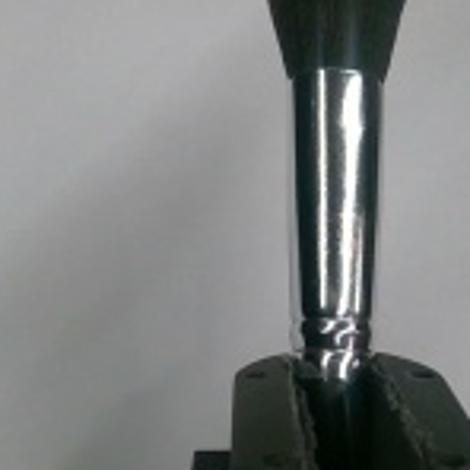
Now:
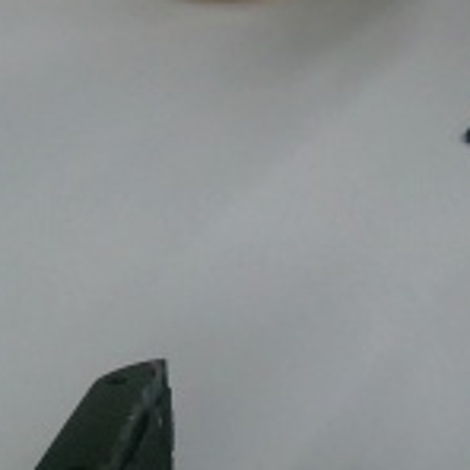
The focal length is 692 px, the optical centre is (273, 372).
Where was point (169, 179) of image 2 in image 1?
[158, 99]
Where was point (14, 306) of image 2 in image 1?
out of view
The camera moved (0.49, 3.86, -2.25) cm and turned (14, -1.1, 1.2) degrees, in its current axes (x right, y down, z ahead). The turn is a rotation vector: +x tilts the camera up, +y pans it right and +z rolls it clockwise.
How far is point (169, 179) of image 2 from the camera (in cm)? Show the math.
Match in image 1: (158, 99)
Lens distortion: small
Corrected for the turn = (158, 99) rotated by (-14, 1.1, -1.2) degrees = (175, 283)
Shift in y = 283 − 179 = 104 px
Pixels from centre = 283 − 372 = -89 px
Depth = (focal length × move down − pixels from centre × move ahead) / shift = (692 × 3.86 − (-89) × (-2.25)) / 104 = (2671.12 − 200.25) / 104 = 2470.87 / 104 = 23.8 cm
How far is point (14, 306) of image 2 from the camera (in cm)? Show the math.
Match in image 1: out of view, so can't triangulate
Depth by eye ≈ 20.8 cm
